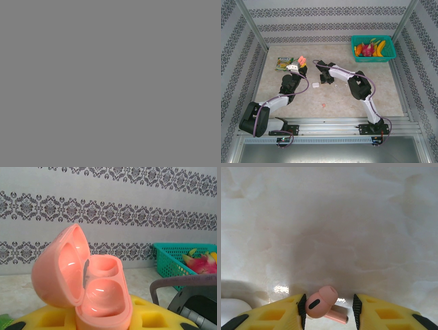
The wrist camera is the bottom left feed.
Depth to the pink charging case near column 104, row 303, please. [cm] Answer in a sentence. The range from the camera to the pink charging case near column 104, row 303 is 7.1 centimeters.
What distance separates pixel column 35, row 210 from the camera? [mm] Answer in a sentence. In camera coordinates, pixel column 35, row 210 has a depth of 439 millimeters.
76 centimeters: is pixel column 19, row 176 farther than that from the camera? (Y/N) N
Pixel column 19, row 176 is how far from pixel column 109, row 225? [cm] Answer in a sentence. A straight line from pixel column 109, row 225 to pixel column 19, row 176 would be 28.4 centimeters long.
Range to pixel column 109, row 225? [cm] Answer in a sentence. Pixel column 109, row 225 sits 54.3 centimeters from the camera.
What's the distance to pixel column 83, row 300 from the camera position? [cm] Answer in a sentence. Pixel column 83, row 300 has a depth from the camera of 6.9 centimeters.
